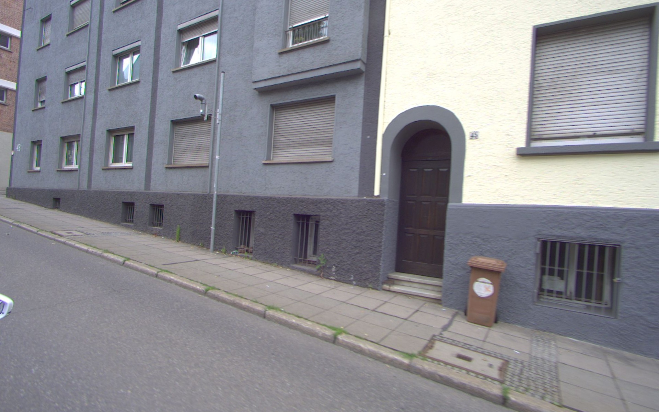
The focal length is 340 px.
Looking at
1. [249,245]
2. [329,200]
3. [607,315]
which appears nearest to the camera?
[607,315]

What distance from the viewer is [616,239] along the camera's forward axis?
175 inches

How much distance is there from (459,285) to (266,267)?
3940mm

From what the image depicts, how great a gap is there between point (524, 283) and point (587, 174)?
168cm

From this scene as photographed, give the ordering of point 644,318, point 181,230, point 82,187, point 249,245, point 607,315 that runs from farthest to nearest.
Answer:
point 82,187, point 181,230, point 249,245, point 607,315, point 644,318

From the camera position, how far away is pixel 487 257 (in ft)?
17.1

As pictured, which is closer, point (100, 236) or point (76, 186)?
point (100, 236)

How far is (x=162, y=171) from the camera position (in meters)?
9.85

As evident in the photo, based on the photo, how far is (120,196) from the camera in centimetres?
1085

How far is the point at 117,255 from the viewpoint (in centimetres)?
699

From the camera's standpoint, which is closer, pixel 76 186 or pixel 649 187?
pixel 649 187

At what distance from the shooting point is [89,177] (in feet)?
39.7

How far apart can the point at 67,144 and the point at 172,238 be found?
8.39 metres

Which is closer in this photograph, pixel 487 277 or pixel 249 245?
pixel 487 277

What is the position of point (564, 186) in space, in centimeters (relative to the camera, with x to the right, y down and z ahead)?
(334, -39, 485)

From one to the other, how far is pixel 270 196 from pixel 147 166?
500 cm

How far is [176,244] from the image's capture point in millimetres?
8898

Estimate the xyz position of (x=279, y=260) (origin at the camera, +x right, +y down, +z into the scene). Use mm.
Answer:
(-1109, 947, 7317)

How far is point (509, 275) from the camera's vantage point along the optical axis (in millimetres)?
5063

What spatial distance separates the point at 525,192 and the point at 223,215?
6.45m

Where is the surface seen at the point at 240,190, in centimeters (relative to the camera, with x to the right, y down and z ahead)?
(-219, -57, 817)

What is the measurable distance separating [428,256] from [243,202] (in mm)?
4336

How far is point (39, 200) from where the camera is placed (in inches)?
557
